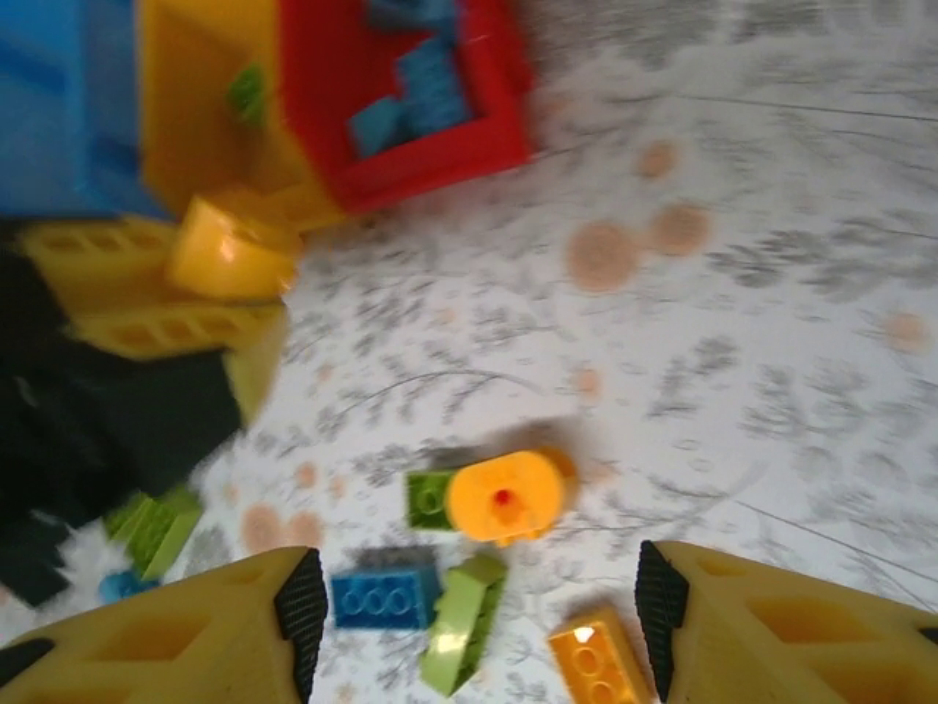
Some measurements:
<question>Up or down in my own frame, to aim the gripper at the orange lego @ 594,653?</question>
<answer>Down</answer>
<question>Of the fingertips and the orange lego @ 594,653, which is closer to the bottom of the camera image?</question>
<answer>The orange lego @ 594,653</answer>
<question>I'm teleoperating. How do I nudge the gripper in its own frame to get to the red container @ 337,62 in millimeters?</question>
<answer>Left: 80 mm, up: 85 mm, forward: 313 mm</answer>
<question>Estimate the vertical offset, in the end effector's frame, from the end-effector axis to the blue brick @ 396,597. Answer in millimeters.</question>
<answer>Down: 188 mm</answer>
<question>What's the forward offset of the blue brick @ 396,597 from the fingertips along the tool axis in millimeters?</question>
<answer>About 162 mm</answer>
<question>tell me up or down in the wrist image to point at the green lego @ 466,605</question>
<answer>Down</answer>
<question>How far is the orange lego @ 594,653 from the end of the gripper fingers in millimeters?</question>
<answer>About 211 mm</answer>
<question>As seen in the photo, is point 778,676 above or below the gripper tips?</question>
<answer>Below</answer>
